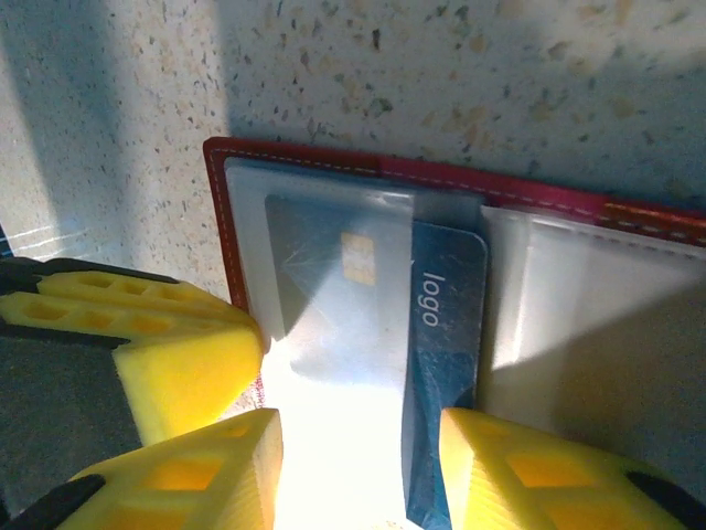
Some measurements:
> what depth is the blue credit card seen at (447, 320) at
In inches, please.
3.4
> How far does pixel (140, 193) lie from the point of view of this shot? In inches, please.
7.1
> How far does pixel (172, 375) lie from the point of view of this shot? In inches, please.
4.0
